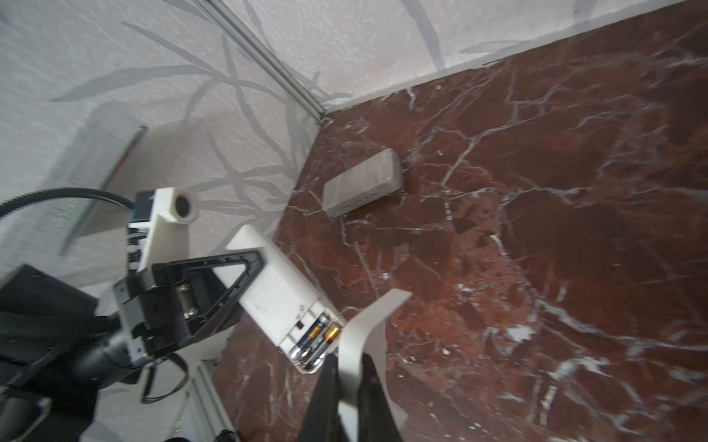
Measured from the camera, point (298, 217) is 60.6 centimeters away.
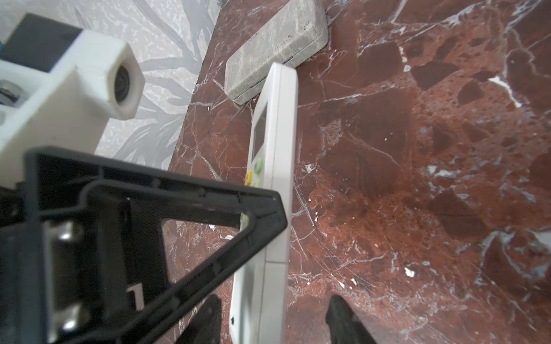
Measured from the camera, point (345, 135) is 22.3 centimeters away.
